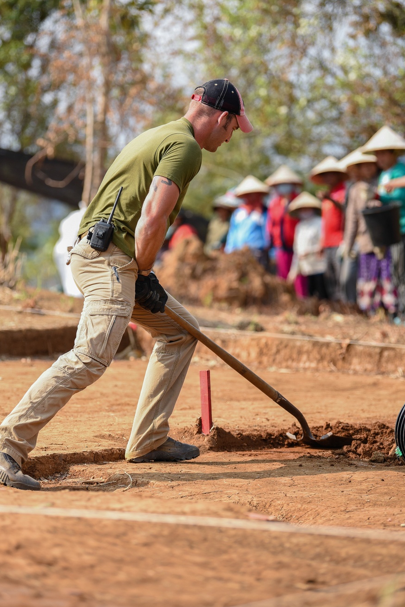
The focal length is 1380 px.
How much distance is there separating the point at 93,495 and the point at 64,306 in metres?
11.1

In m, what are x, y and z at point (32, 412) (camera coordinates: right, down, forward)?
(-0.76, 0.49, 6.18)

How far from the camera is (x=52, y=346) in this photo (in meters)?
14.3

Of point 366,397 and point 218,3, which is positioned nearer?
point 366,397

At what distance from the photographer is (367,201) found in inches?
652

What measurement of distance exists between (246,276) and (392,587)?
1622 cm

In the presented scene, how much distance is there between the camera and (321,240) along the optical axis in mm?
19133

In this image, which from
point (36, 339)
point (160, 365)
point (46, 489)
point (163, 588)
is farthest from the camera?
point (36, 339)

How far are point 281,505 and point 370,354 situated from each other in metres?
7.41

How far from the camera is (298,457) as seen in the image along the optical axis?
8.00m

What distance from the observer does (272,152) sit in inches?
1558

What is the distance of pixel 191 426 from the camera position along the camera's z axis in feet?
28.0

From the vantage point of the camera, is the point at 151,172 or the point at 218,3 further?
the point at 218,3

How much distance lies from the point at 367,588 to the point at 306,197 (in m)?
16.8

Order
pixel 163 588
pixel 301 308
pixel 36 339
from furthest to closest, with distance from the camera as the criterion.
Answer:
pixel 301 308 → pixel 36 339 → pixel 163 588

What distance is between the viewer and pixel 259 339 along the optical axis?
14.0m

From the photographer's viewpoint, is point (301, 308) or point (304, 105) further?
point (304, 105)

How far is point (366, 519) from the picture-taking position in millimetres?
5495

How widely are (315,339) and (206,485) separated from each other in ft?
23.7

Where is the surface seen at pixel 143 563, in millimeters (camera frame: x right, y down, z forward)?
(-164, 718, 3840)

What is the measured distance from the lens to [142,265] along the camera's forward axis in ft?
21.9

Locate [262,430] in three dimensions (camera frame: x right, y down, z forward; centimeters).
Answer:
(37, 79, 862)

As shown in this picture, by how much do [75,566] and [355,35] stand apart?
1997 centimetres
